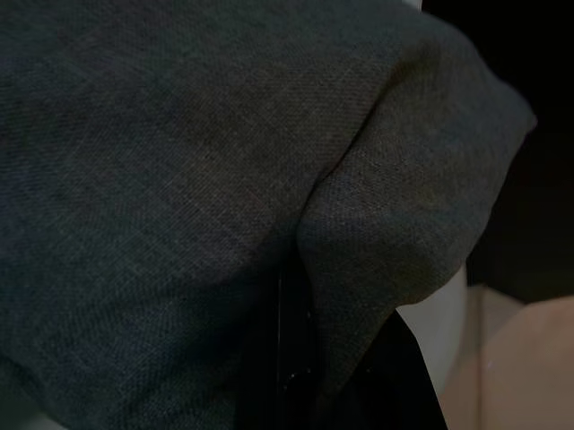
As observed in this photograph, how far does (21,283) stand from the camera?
75 millimetres

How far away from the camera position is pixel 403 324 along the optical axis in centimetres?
6.9

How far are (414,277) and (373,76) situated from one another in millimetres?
47

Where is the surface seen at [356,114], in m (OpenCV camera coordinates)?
(0.016, -0.023, 0.085)

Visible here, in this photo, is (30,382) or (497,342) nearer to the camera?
(30,382)

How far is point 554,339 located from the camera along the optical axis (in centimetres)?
87.4

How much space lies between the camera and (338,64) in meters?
0.084

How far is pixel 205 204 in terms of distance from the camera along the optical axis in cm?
7.6

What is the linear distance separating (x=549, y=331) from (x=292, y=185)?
1059 millimetres

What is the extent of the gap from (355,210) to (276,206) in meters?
0.017

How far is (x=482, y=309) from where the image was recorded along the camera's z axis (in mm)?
842

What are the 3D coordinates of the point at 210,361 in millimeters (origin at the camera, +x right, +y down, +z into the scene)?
(-18, 35, 83)

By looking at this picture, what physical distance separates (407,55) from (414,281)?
0.056 metres

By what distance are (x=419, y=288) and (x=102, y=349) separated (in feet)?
0.220

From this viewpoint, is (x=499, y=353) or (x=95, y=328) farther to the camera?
(x=499, y=353)

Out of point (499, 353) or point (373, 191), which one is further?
point (499, 353)

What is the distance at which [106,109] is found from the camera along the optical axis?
73mm

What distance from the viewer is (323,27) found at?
8.6 centimetres

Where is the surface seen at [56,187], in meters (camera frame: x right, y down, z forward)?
(-0.046, -0.005, 0.073)

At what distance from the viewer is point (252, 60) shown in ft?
0.264

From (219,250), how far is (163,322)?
19mm
